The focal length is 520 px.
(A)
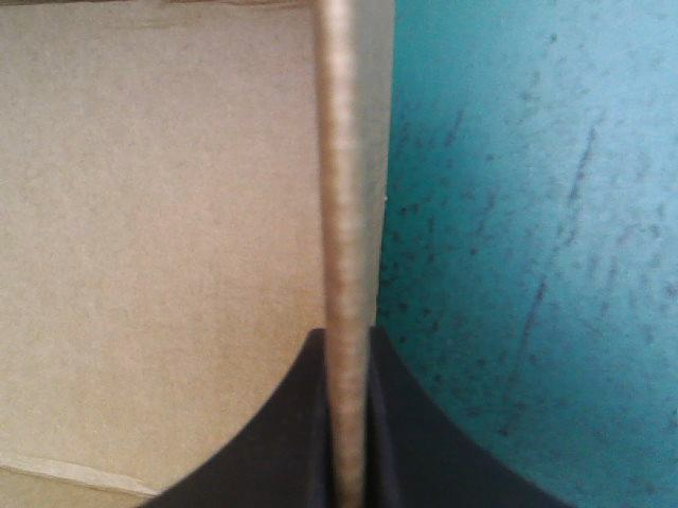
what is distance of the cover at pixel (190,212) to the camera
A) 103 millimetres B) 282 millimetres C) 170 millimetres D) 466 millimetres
C) 170 millimetres

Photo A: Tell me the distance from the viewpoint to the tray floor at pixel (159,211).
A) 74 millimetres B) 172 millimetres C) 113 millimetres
B) 172 millimetres

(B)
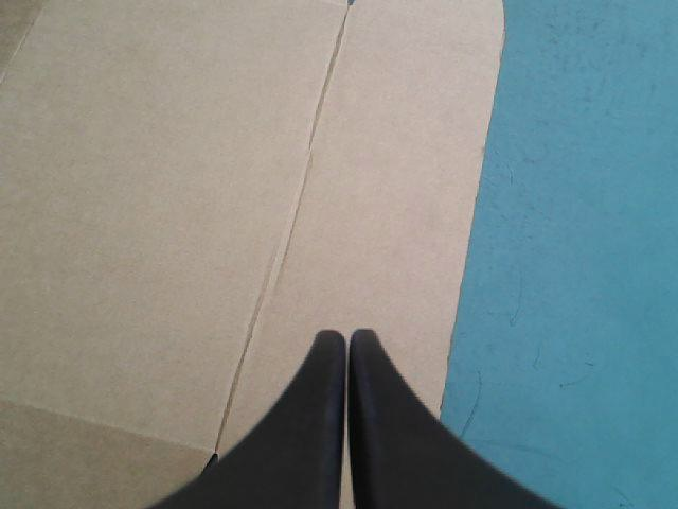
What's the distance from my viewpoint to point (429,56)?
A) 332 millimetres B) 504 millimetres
A) 332 millimetres

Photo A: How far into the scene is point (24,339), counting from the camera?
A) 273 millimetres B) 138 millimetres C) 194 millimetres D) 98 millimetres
C) 194 millimetres

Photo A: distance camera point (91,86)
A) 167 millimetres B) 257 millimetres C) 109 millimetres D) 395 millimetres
A) 167 millimetres

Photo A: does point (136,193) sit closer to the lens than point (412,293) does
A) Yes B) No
A) Yes

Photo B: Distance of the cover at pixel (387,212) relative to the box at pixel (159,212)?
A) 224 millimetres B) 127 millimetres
B) 127 millimetres

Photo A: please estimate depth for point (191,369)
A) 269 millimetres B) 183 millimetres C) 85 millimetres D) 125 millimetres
B) 183 millimetres

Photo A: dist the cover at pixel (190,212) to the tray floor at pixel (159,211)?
11 millimetres.

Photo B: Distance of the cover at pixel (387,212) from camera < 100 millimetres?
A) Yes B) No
B) No

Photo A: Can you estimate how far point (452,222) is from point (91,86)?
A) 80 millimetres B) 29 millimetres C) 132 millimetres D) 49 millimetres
C) 132 millimetres

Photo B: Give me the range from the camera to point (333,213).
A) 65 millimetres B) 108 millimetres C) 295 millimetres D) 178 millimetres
C) 295 millimetres

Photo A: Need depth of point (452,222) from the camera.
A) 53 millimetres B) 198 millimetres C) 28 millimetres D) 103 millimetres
B) 198 millimetres

